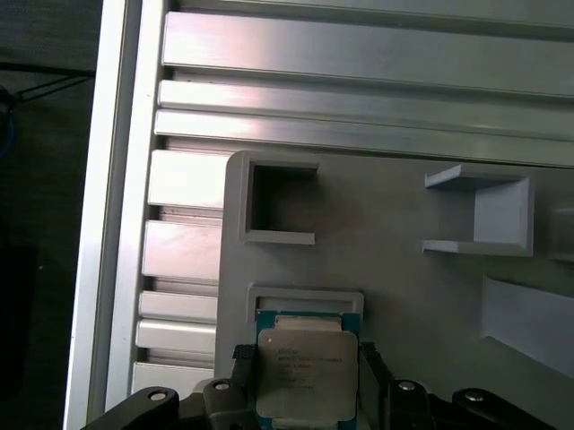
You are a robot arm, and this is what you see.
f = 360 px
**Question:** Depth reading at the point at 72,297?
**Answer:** 104.2 cm

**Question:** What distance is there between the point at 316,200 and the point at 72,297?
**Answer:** 109.5 cm

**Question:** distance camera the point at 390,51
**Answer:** 20.0 cm

